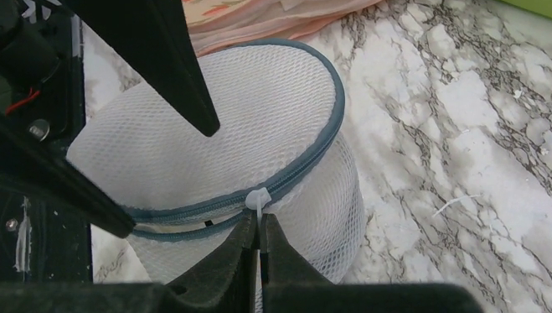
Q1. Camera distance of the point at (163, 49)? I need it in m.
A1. approx. 0.123 m

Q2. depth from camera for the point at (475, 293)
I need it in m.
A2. approx. 0.252 m

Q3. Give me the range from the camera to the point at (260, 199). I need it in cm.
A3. approx. 14.6 cm

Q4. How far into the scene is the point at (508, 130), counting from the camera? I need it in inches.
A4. approx. 11.7 in

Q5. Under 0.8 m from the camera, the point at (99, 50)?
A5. yes

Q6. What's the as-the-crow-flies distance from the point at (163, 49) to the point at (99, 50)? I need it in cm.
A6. approx. 36.7 cm

